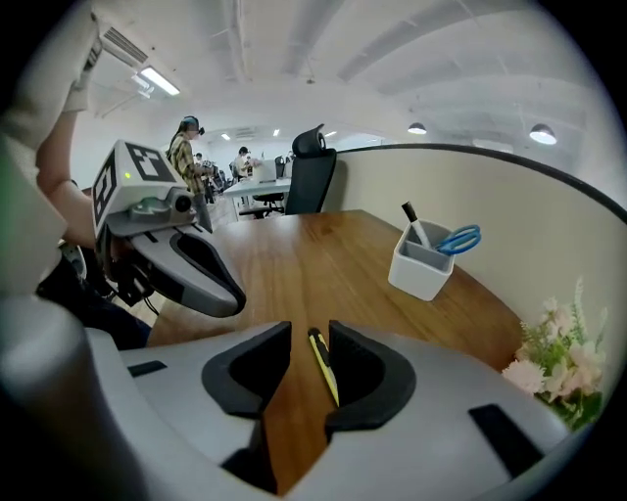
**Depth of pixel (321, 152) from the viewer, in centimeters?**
about 68.5cm

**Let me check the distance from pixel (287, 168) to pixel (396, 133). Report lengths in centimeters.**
about 405.9cm

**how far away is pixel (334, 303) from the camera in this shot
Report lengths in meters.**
about 0.206m

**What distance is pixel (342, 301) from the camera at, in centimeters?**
about 20.8cm

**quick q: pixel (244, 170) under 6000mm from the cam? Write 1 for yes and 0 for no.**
1

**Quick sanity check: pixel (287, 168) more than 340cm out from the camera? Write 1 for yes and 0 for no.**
0

